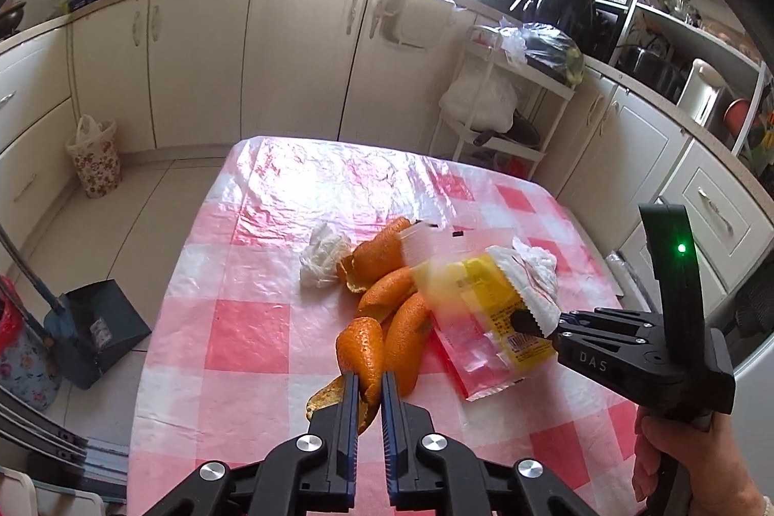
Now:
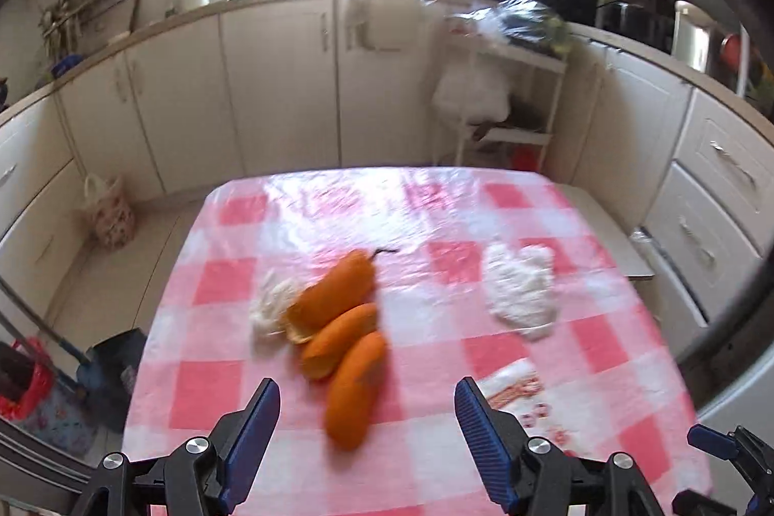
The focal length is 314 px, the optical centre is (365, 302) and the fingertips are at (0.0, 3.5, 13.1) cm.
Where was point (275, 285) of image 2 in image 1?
[325, 236]
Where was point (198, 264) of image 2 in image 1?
[232, 208]
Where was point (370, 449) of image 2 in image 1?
[422, 396]
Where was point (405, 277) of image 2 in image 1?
[440, 250]
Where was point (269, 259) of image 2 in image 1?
[308, 213]
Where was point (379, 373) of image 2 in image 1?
[428, 328]
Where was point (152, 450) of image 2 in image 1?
[183, 398]
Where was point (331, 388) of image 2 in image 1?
[389, 335]
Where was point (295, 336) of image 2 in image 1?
[350, 285]
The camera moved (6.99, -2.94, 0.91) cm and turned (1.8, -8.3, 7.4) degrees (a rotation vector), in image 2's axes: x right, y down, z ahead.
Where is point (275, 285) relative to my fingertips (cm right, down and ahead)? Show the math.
In image 1: (325, 236)
Lens distortion: small
Without the rotation = (325, 236) rotated by (-1.8, 8.3, -7.4) degrees = (363, 249)
Shift in x = 363 - 275 = 88 px
Pixels from centre = 363 - 365 = -2 px
Depth = (focal length × move right - pixels from centre × move ahead) / shift = (314 × 6.99 - (-2) × 0.91) / 88 = (2194.86 - (-1.82)) / 88 = 2196.68 / 88 = 25.0 cm
Right of the camera ≈ -7.4 cm
Down from the camera ≈ -1.4 cm
Offset = (right, down, depth) - fingertips = (-7.4, -1.4, 25.0) - (0.0, 3.5, 13.1) = (-7.4, -4.9, 11.9) cm
Between the fingers? no
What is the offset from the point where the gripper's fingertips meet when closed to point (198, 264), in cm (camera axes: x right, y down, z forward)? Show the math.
In image 1: (232, 208)
Lens distortion: too large to triangulate
Depth ≈ 28.0 cm
Right of the camera ≈ -16.7 cm
Down from the camera ≈ -3.8 cm
Offset = (right, down, depth) - fingertips = (-16.7, -3.8, 28.0) - (0.0, 3.5, 13.1) = (-16.7, -7.3, 14.9) cm
Between the fingers? no
